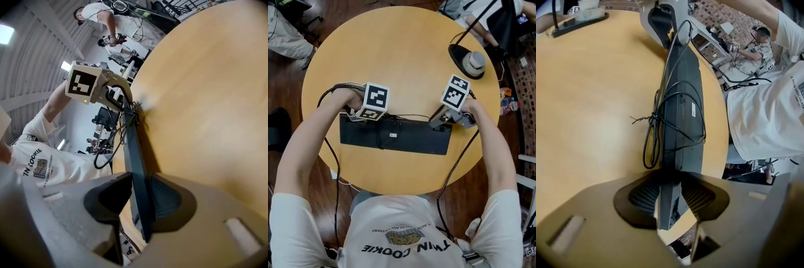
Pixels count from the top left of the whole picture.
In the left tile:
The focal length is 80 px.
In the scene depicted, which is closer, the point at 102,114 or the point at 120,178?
the point at 120,178

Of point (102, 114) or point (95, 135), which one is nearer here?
point (102, 114)

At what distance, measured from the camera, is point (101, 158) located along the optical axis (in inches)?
18.58

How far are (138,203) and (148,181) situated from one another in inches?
1.29

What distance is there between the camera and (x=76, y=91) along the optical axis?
0.15 metres

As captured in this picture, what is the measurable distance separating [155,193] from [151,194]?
0.02m

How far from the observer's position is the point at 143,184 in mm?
97

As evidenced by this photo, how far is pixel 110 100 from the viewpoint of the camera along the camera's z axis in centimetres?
24.0

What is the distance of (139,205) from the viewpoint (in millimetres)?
81

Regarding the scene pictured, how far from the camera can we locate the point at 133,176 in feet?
0.34

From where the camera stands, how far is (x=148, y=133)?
18.0 cm

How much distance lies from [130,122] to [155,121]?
0.192 feet

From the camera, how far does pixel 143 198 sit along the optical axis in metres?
0.09

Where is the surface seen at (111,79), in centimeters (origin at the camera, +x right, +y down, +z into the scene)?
(-6.4, -14.9, 19.1)

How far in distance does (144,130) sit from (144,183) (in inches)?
5.10

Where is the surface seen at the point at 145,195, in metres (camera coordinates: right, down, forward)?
(0.014, 0.081, 0.089)

